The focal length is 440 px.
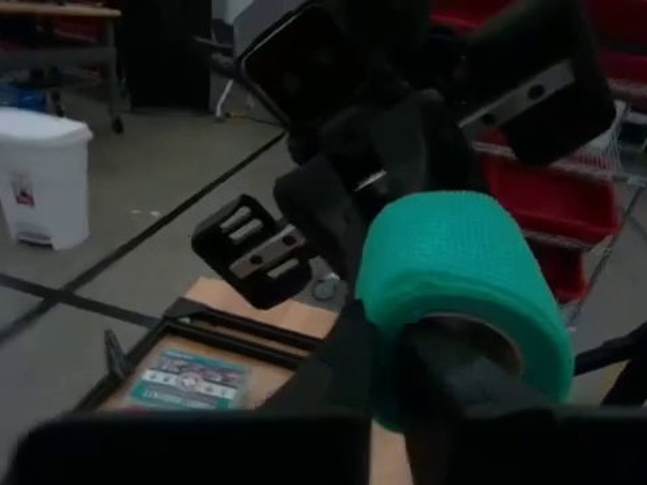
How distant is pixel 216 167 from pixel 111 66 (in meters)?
1.224

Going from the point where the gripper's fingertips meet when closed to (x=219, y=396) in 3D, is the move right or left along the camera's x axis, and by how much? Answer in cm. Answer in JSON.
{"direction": "left", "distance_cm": 15.7}

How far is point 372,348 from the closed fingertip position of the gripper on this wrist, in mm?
29

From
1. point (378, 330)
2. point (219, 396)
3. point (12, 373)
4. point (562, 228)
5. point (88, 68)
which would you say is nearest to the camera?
point (378, 330)

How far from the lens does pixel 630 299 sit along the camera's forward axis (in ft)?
8.923

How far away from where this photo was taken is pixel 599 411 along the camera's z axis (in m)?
0.034

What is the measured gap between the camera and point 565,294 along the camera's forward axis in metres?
2.003

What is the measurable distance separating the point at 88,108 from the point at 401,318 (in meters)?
4.907

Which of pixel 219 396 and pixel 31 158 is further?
pixel 31 158

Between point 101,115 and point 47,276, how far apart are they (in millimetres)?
2720

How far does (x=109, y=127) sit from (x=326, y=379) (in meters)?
4.491

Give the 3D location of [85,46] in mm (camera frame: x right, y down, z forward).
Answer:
(-1911, -1579, 3586)

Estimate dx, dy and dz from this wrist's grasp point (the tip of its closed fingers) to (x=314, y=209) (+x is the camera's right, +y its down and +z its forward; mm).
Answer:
(-19, -33, 65)

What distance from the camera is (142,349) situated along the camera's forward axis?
699 millimetres

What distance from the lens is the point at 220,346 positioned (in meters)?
0.736

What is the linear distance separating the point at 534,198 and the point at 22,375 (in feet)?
7.129

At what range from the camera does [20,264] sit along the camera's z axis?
2107 millimetres

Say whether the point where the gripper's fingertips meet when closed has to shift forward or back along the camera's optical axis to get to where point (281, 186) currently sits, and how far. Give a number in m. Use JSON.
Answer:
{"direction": "forward", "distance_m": 0.074}

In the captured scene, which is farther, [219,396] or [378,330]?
[219,396]

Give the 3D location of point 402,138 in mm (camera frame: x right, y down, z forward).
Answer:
(29, -38, 160)

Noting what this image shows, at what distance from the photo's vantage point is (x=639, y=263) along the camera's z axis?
10.601 ft

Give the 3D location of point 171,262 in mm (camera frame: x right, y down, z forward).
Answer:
(-790, 103, 2318)

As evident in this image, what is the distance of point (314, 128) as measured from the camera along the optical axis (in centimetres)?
19.6

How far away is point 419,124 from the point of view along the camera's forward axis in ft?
0.513

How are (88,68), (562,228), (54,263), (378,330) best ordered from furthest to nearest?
(88,68)
(54,263)
(562,228)
(378,330)

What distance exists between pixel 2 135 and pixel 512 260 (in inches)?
94.32
